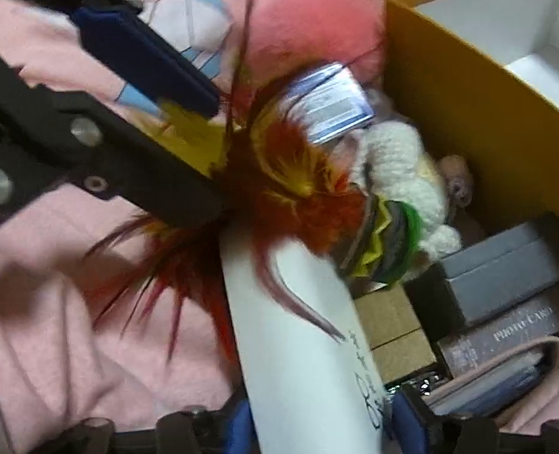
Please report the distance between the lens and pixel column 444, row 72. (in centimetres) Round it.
about 23 centimetres
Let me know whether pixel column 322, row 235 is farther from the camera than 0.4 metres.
no
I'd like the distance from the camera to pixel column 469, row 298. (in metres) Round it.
about 0.19 metres
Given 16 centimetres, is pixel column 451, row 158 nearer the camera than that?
no
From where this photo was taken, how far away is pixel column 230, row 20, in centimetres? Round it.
about 25 centimetres
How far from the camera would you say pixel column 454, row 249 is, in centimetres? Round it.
about 22 centimetres
